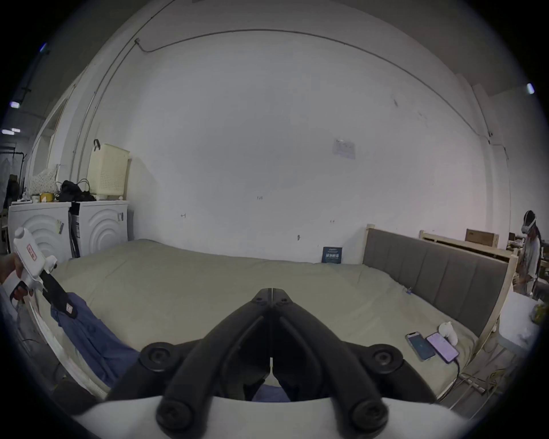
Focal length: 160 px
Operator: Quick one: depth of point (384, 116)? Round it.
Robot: Approx. 120 cm.
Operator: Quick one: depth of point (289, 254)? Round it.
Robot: Approx. 127 cm.
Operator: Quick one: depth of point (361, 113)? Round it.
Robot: Approx. 120 cm.
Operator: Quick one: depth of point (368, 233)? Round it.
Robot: Approx. 120 cm.
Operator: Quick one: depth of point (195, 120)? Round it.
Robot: Approx. 117 cm.
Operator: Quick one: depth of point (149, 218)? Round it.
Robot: Approx. 122 cm.
